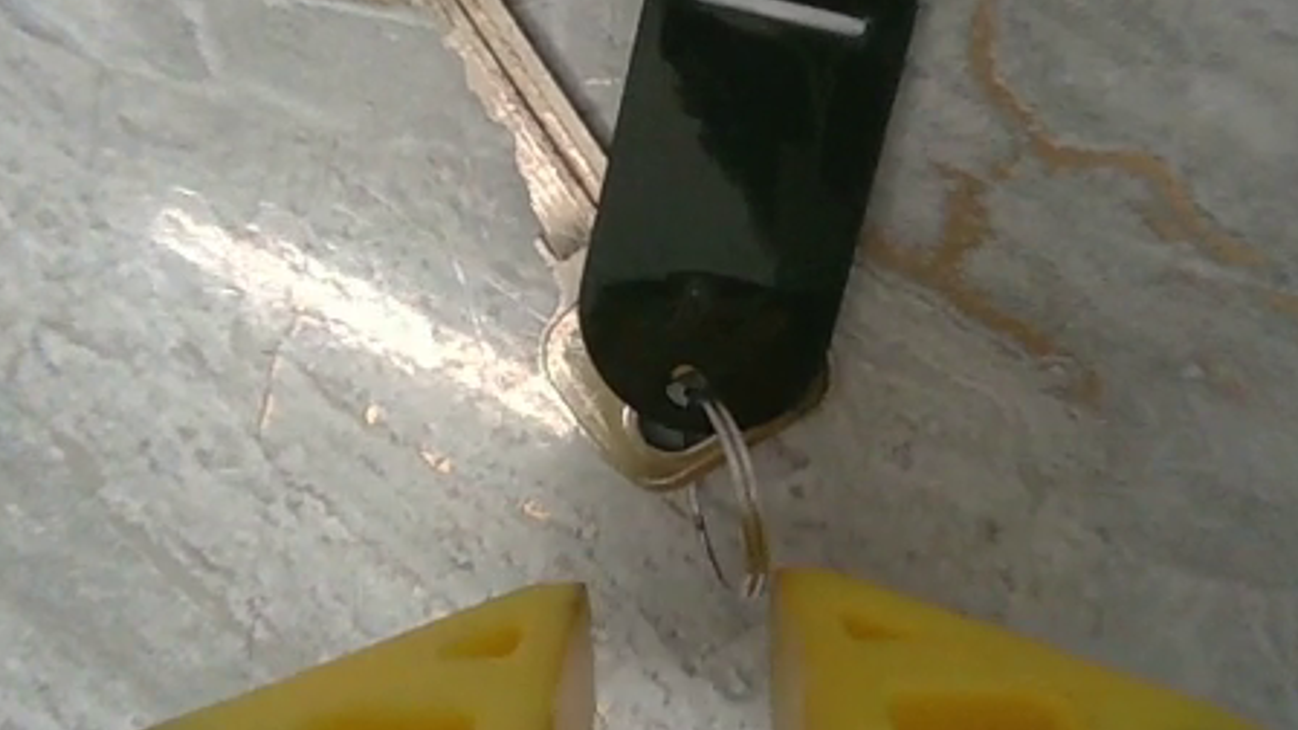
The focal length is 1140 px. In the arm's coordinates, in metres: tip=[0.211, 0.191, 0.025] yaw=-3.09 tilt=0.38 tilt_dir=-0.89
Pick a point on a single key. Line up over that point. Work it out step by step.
Single key: pixel (522, 114)
Going straight down, the gripper lands at: (713, 565)
Offset right in the picture ≈ -0.017 m
Offset up in the picture ≈ 0.043 m
Picture right, in the arm's axes = (cos(yaw), sin(yaw)) = (cos(-3.09), sin(-3.09)) = (-0.999, -0.052)
Picture up, in the arm's axes = (-sin(yaw), cos(yaw)) = (0.052, -0.999)
Move = offset right × picture right + offset up × picture up = -0.017 × (-0.999, -0.052) + 0.043 × (0.052, -0.999) = (0.019, -0.042) m
Goal = tip + move = (0.211, 0.191) + (0.019, -0.042) = (0.230, 0.149) m
Distance to move = √(0.019² + (-0.042)²) = 0.046 m
Lined up already (within 0.02 m)? 0.046 ≥ 0.02, so no
